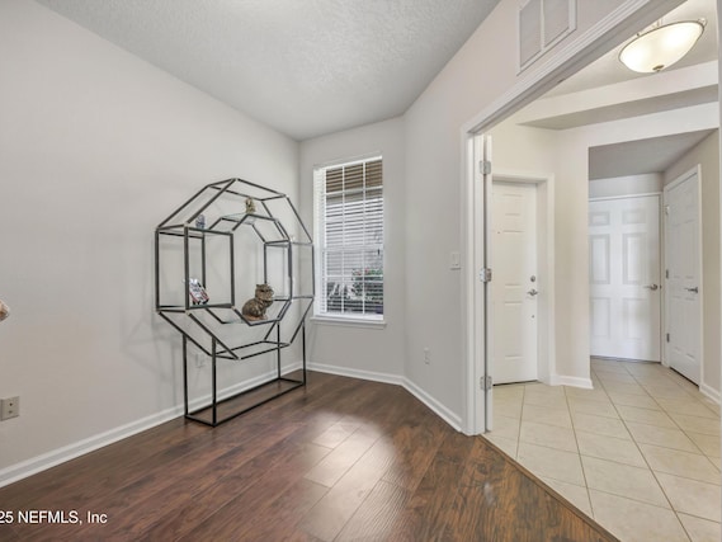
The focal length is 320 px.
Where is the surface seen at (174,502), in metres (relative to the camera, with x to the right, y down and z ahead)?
(-0.85, 1.06, 1.51)

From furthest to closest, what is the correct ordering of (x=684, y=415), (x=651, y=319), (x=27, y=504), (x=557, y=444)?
(x=651, y=319) > (x=684, y=415) > (x=557, y=444) > (x=27, y=504)

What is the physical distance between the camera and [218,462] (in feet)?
5.97

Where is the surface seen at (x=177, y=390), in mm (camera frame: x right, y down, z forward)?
(-1345, 876, 2427)

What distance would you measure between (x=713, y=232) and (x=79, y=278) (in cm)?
476

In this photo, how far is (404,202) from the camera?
298 centimetres

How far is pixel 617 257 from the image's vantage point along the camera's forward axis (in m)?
3.77

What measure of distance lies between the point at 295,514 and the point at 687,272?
4.08 meters

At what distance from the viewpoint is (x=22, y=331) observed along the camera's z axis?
1.74m

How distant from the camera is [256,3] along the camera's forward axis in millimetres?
1760

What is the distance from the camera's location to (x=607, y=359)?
3.80m

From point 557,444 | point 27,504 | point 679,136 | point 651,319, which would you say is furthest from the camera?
point 651,319

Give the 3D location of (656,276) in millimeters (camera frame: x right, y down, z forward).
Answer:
(3447, 58, 3619)

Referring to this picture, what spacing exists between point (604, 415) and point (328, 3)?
127 inches

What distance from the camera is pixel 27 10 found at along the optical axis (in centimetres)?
176

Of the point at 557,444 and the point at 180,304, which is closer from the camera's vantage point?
the point at 557,444

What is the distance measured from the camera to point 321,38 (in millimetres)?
2019

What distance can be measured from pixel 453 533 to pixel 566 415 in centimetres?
154

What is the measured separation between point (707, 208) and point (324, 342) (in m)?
3.79

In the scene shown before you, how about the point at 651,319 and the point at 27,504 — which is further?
the point at 651,319

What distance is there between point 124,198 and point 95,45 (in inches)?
36.0

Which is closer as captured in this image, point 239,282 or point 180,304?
point 180,304

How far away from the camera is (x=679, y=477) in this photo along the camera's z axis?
61.8 inches
